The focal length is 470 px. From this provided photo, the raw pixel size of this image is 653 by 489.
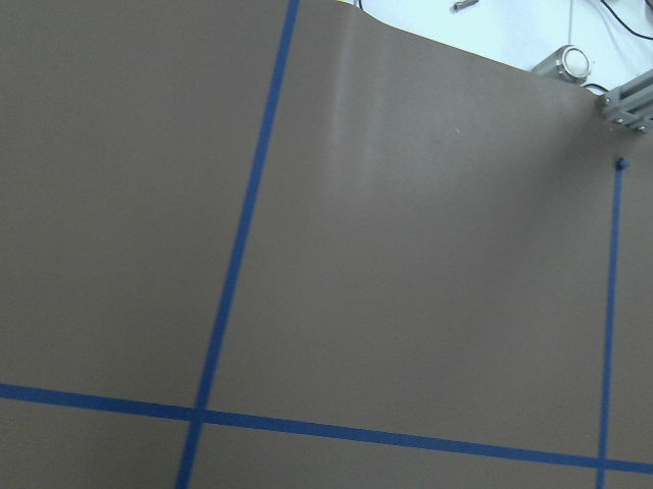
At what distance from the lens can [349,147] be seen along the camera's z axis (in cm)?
45.5

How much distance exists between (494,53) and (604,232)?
0.956ft

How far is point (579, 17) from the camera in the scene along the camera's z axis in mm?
701

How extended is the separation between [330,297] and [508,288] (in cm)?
18.7

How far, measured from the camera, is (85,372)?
1.197 feet

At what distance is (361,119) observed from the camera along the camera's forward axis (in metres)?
0.463

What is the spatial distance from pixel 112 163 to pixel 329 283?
8.26 inches

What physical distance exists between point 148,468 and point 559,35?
0.747m

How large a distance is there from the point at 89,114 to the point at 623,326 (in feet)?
1.853

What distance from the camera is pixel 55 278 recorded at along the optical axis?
369 millimetres

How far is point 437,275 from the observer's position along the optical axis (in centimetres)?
45.8

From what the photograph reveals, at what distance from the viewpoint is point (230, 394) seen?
391mm

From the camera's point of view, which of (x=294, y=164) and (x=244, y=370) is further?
(x=294, y=164)

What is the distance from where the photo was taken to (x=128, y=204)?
393 millimetres

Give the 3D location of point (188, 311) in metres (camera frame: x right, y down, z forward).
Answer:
(-0.115, 0.053, 0.392)

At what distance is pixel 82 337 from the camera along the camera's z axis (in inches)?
14.49

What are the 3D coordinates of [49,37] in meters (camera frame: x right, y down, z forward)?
(-0.233, -0.177, 0.397)

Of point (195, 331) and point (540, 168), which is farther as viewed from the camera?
point (540, 168)

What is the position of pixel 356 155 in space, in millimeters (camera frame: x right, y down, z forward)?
(28, -88, 455)

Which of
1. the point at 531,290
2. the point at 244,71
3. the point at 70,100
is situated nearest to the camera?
the point at 70,100

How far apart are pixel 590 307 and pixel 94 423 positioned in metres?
0.481

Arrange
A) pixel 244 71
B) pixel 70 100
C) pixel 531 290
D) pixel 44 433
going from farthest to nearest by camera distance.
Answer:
pixel 531 290 > pixel 244 71 > pixel 70 100 > pixel 44 433

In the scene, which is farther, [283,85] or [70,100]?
[283,85]
